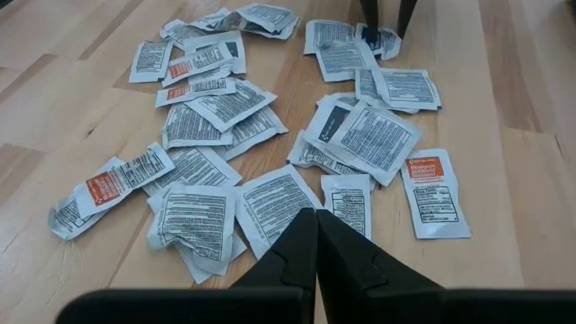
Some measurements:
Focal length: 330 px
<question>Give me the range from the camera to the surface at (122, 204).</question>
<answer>approx. 20.2 centimeters</answer>
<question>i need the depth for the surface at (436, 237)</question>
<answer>approx. 18.9 centimeters</answer>
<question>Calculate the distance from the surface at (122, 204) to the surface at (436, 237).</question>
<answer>approx. 19.3 centimeters</answer>
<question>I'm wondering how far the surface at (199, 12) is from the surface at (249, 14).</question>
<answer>approx. 6.3 centimeters</answer>
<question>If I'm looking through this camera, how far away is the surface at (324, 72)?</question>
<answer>approx. 27.5 centimeters</answer>
